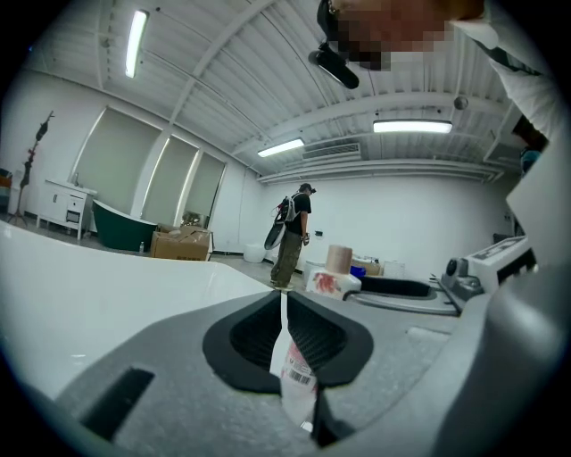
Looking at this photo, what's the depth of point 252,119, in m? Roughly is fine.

2.26 m

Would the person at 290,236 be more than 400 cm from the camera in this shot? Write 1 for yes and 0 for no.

0

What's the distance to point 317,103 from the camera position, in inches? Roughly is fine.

67 in

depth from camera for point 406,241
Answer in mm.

2103 mm

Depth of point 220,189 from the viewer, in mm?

3506 mm

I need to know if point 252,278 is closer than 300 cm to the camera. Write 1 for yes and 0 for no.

1

